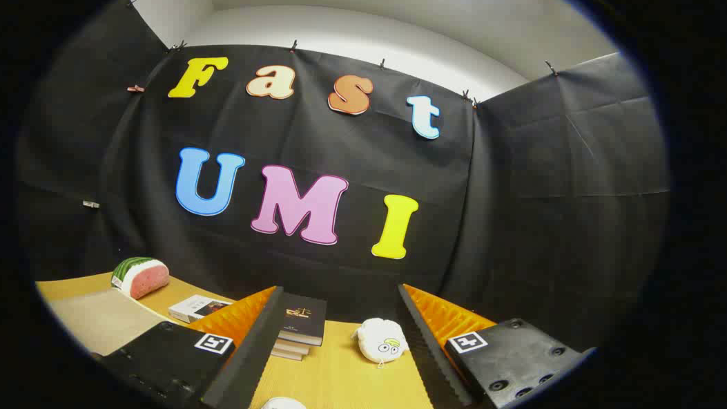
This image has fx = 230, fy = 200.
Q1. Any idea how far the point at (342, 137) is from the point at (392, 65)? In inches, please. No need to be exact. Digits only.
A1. 27

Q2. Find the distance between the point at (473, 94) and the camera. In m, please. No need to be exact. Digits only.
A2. 1.15

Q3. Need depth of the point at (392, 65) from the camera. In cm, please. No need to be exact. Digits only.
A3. 109

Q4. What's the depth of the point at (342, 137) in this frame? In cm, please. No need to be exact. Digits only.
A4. 91

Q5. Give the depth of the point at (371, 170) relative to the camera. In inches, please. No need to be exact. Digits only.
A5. 37

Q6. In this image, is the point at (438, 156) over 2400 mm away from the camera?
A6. no

